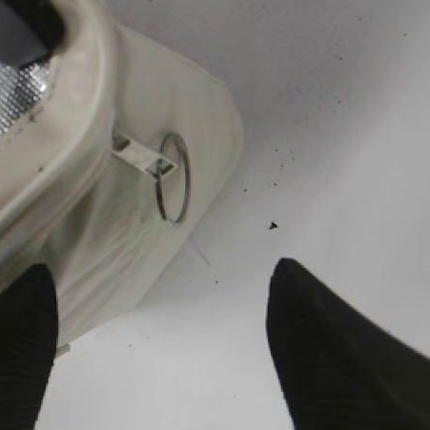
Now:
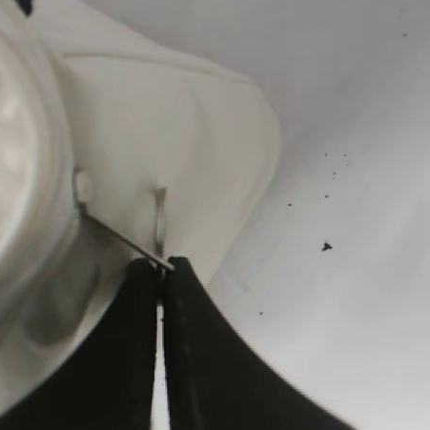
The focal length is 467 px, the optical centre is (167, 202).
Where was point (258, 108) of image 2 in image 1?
[226, 112]
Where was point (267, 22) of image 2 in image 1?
[237, 47]
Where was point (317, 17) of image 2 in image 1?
[276, 47]
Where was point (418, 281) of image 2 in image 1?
[341, 253]
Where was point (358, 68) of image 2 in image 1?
[304, 88]
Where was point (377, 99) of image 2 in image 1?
[316, 112]
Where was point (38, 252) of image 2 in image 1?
[82, 165]
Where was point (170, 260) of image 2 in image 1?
moved
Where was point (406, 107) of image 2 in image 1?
[338, 119]
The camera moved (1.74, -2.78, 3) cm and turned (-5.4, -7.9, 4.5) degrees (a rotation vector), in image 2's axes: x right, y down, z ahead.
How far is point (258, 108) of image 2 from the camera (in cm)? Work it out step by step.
Match in image 1: (226, 112)
Lens distortion: small
Without the rotation = (226, 112) rotated by (5.4, 7.9, -4.5) degrees = (286, 55)
Disparity in y = 55 - 108 = -53 px
Pixels from centre = 55 - 202 = -147 px
Depth = (focal length * move down - pixels from centre * move ahead) / disparity = (467 * (-2.78) - (-147) * 3) / (-53) = (-1298.26 - (-441)) / (-53) = -857.26 / (-53) = 16.2 cm
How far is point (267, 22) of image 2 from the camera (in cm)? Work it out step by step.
Match in image 1: (237, 47)
Lens distortion: small
Without the rotation = (237, 47) rotated by (5.4, 7.9, -4.5) degrees = (293, -17)
Disparity in y = -17 - 22 = -39 px
Pixels from centre = -17 - 202 = -219 px
Depth = (focal length * move down - pixels from centre * move ahead) / disparity = (467 * (-2.78) - (-219) * 3) / (-39) = (-1298.26 - (-657)) / (-39) = -641.26 / (-39) = 16.4 cm
